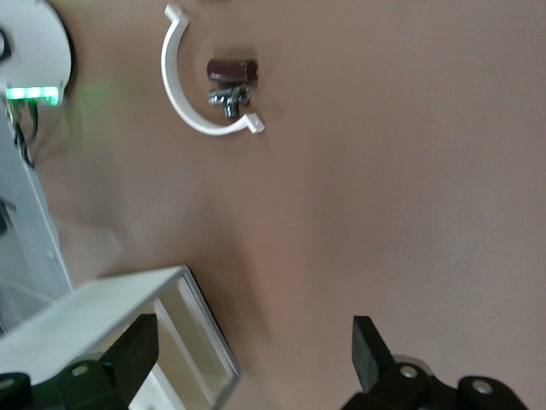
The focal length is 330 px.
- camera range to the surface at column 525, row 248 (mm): 364
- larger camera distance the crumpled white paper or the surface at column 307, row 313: No crumpled white paper visible
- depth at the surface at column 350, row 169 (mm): 419
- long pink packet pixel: Long pink packet not found
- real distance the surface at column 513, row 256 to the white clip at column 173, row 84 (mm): 489
